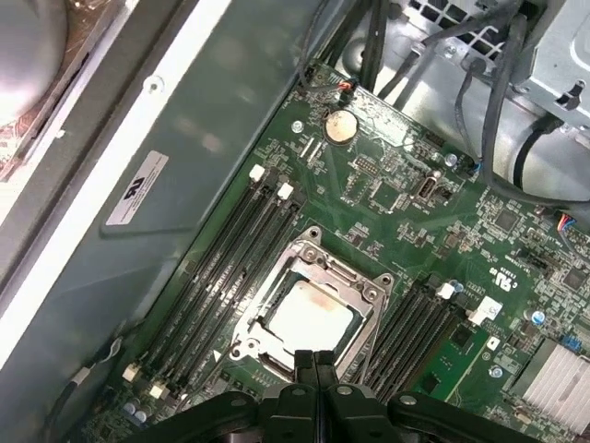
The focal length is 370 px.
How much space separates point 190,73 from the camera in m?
0.09

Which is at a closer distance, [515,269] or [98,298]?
[98,298]

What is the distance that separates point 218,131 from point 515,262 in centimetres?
20.2

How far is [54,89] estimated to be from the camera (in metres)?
0.26

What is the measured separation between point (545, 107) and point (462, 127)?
84 millimetres

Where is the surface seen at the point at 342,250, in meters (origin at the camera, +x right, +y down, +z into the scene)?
(0.032, 0.016, 0.237)

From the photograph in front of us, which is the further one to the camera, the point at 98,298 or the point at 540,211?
the point at 540,211

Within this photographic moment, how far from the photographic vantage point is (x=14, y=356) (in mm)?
96

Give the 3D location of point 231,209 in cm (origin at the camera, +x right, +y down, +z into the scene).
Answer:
(-3.9, -1.0, 23.5)

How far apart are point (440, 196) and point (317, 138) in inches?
3.42

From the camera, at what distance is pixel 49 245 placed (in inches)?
3.56

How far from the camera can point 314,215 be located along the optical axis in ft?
0.78

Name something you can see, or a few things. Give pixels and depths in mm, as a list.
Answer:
- coin cell battery (341,126): 230 mm
- finned heatsink (554,374): 227 mm

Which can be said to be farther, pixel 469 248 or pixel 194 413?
pixel 469 248

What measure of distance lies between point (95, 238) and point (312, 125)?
0.16 metres

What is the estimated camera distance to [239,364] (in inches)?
9.42

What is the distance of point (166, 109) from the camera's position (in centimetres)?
9.2

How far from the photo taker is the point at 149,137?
9.3 centimetres
